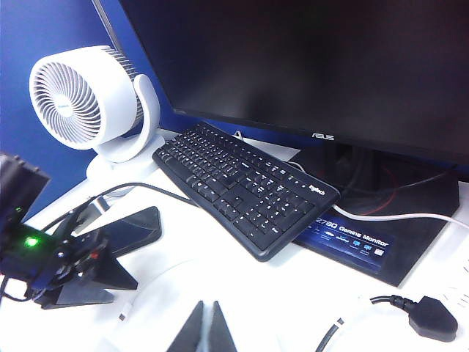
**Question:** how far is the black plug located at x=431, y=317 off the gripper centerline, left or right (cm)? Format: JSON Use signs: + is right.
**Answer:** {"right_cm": 18.6}

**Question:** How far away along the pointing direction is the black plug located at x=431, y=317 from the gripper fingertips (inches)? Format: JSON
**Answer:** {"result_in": 5.4}

